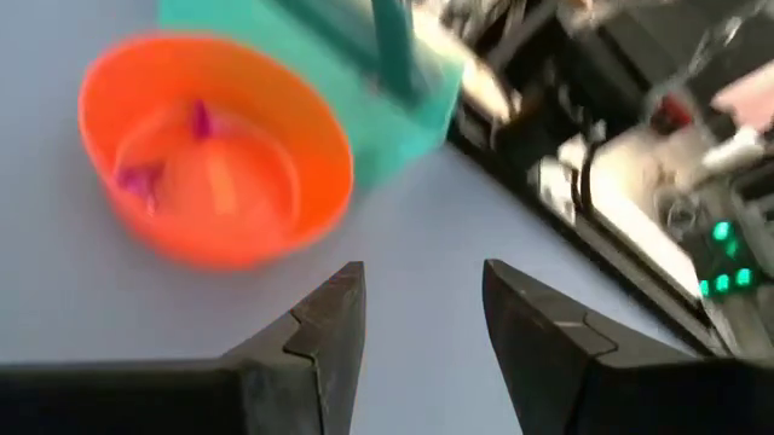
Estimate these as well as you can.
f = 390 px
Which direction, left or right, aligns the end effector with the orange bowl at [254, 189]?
Left
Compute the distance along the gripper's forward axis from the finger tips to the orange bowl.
0.113 meters
